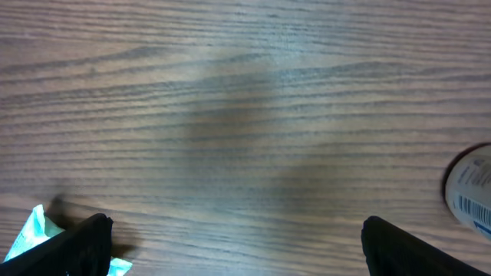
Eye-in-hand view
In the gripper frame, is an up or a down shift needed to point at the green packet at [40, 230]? Down
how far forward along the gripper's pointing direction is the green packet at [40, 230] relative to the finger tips 6 centimetres
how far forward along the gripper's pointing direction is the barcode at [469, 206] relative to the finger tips 6 centimetres
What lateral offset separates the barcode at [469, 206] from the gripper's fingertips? 15 centimetres right
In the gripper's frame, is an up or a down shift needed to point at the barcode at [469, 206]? Down
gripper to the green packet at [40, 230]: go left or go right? Left
